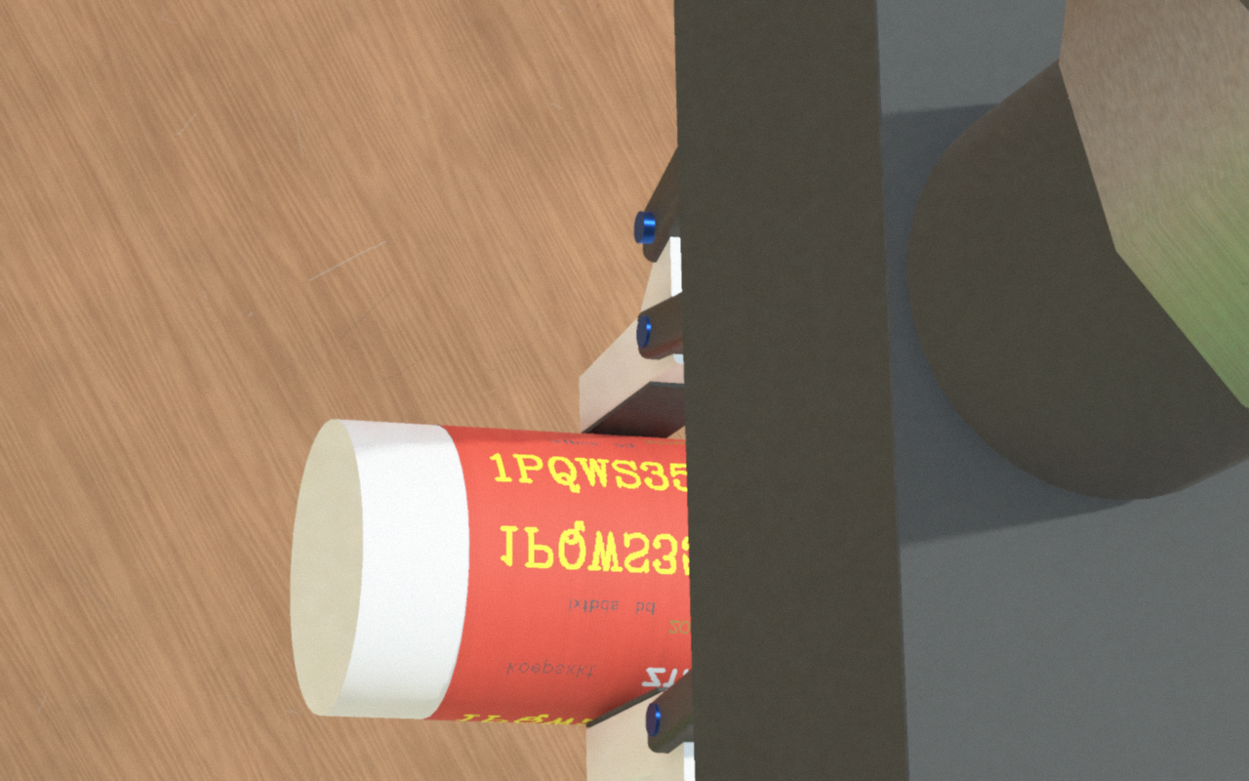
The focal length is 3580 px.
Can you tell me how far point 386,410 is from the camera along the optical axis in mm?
1494

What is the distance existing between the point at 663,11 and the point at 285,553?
0.275 meters

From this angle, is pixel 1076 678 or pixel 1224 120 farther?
pixel 1076 678

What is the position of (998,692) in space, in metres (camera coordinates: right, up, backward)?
(0.038, -0.031, -0.368)

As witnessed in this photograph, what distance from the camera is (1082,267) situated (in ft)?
1.108

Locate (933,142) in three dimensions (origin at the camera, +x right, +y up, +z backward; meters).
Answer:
(0.033, 0.026, -0.381)

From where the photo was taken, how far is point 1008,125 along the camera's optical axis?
356mm

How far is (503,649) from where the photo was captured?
0.497 meters

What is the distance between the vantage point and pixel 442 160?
4.900 feet

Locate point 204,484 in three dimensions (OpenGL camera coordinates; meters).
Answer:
(-0.175, -0.039, -1.494)

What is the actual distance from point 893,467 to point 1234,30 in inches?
3.92

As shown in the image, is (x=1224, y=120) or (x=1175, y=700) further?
(x=1175, y=700)

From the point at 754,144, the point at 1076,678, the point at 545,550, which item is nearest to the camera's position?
the point at 1076,678

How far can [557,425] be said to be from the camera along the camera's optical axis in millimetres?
1494

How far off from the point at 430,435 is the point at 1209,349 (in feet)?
0.715

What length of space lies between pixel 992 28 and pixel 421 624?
144mm

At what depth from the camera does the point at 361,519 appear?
0.491 metres

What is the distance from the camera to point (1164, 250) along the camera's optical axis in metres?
0.297

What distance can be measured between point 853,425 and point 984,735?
3.7cm

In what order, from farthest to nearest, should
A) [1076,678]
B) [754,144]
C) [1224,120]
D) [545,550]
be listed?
[545,550]
[754,144]
[1076,678]
[1224,120]

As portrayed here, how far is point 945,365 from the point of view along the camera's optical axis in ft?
1.207

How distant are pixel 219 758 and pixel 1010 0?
114.2 cm
